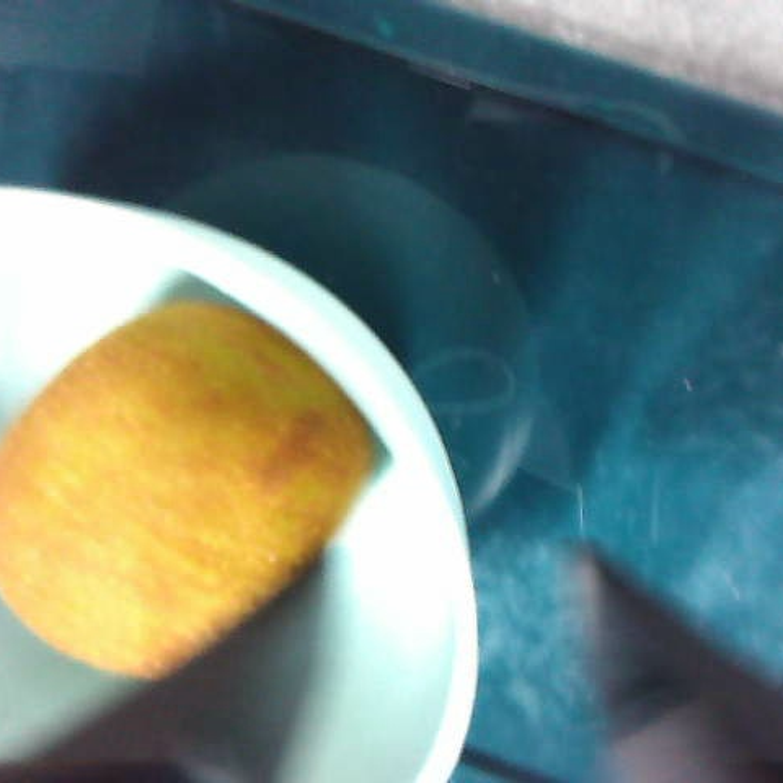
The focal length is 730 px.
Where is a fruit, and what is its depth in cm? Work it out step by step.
Pixel: (190, 460)
Opposite edges: (59, 375), (269, 598)
Size in the image = sqrt((269 - 59)^2 + (598 - 375)^2) = 306 px
Actual size ≈ 4.2 cm
Depth = focal length * actual size / size in the image = 730 * 4.2 / 306 = 10.0 cm
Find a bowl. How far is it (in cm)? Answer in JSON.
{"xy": [346, 684], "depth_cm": 11.7}
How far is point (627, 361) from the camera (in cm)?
13.6
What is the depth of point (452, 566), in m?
0.085
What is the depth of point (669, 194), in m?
0.126
